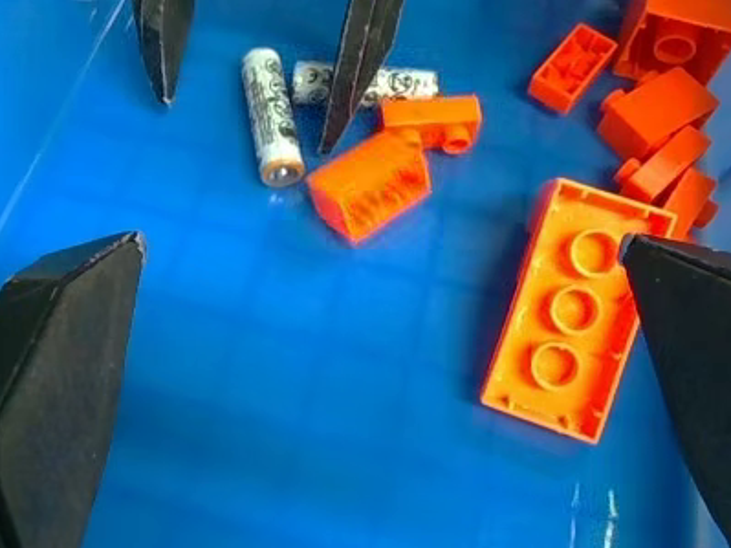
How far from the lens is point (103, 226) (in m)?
0.206

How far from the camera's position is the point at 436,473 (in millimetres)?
183

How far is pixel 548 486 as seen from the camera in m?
0.183

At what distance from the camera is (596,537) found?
17.8cm

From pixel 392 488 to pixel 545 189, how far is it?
87 millimetres

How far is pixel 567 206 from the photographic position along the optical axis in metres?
0.185

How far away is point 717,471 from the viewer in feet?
0.273

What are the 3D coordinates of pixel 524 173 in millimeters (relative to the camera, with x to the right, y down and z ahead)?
(48, -31, 221)

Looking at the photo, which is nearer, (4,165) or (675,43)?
(4,165)

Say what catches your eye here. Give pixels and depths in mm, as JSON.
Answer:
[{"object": "white battery", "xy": [273, 114], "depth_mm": 214}]

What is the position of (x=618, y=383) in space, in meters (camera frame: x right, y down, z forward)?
(0.066, 0.028, 0.194)

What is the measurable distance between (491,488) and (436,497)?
0.54 inches

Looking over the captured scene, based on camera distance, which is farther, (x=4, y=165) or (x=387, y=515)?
(x=4, y=165)

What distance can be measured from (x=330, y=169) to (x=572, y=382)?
3.37 inches

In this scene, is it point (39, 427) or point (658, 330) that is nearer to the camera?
point (39, 427)

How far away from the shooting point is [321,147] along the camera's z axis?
21.7 cm

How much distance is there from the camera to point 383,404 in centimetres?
19.0

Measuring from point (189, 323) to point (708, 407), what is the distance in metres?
0.141
